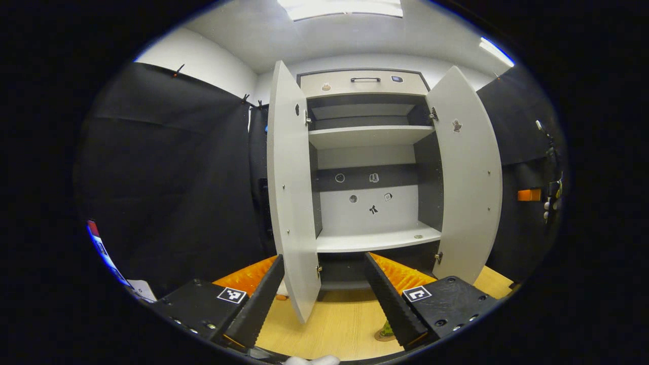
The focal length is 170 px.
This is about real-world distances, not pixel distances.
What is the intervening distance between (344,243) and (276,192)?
0.400 meters

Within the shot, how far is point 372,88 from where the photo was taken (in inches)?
18.59

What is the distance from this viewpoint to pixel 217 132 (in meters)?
0.795

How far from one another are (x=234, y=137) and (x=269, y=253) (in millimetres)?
1002

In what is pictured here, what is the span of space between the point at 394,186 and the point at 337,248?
432 millimetres

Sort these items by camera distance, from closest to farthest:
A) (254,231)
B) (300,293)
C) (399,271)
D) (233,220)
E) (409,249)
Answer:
(399,271) < (300,293) < (409,249) < (233,220) < (254,231)

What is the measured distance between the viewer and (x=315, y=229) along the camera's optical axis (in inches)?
22.47

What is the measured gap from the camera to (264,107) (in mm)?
1127

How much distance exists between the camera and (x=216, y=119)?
2.533 feet

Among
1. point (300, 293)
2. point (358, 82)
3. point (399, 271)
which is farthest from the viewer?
point (358, 82)

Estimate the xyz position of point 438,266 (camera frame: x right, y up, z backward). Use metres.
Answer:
(0.421, -0.340, -0.406)

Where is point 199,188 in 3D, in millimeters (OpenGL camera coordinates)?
(-665, -28, -682)

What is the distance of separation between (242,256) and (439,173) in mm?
1203

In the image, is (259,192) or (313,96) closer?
(313,96)

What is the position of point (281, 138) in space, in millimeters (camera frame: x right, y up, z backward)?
(-82, 101, -296)

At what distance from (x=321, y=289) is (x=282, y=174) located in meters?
0.501

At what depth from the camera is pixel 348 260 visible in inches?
27.25

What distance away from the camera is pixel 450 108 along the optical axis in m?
0.323

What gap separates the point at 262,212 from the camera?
1.099 m

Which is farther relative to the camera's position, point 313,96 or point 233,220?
point 233,220

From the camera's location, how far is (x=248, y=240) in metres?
0.979

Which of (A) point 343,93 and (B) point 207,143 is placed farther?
(B) point 207,143

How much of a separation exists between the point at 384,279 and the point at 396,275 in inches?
0.47
